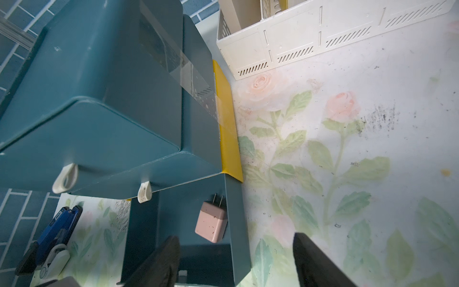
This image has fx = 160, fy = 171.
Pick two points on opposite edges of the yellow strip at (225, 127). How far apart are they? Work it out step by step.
True span ≈ 19.4 cm
Edges: (217, 63), (232, 177)
Apparent span = sqrt((232 - 217)^2 + (177 - 63)^2) = 115 px
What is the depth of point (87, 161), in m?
0.135
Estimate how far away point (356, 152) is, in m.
0.217
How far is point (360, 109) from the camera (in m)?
0.233
